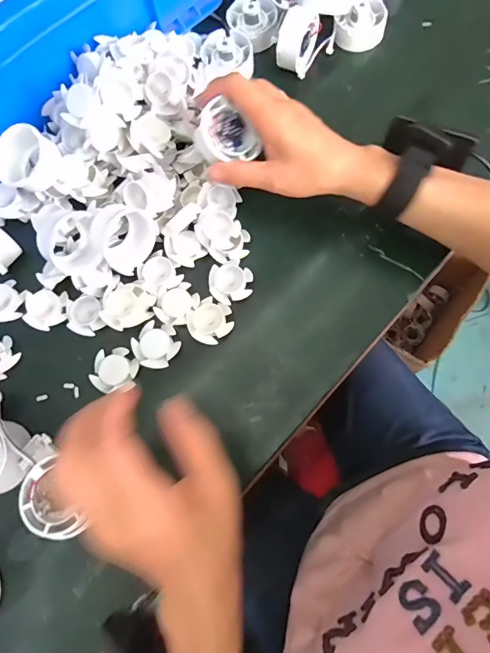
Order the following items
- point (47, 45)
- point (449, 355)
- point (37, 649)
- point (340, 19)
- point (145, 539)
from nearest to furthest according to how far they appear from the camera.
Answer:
1. point (145, 539)
2. point (37, 649)
3. point (47, 45)
4. point (340, 19)
5. point (449, 355)

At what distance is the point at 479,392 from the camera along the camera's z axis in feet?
3.43

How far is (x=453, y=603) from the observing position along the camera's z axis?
0.20 metres

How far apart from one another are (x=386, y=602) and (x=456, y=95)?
462mm

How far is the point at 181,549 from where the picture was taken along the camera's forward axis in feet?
0.74

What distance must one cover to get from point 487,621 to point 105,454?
0.20m

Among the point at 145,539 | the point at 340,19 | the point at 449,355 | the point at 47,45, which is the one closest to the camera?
the point at 145,539

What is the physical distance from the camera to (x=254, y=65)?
1.447 feet

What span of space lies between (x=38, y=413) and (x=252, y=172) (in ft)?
0.91

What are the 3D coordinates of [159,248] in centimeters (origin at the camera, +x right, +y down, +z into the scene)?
(-8.0, -7.4, 38.6)

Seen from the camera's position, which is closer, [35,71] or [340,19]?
[35,71]

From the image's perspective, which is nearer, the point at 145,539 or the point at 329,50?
the point at 145,539

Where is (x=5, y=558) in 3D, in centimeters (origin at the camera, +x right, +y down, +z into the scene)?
(-19.2, 18.6, 33.9)

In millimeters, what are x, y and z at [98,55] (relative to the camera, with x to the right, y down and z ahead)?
(-136, -254, 379)

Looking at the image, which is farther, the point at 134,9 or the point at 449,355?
the point at 449,355

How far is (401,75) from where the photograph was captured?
1.412ft

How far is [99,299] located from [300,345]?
0.622ft

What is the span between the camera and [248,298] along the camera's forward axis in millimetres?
377

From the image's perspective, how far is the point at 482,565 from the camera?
0.20 meters

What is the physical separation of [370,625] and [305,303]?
235 millimetres

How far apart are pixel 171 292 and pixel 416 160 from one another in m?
0.23

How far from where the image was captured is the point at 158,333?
0.37 m

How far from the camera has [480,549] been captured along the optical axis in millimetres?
207
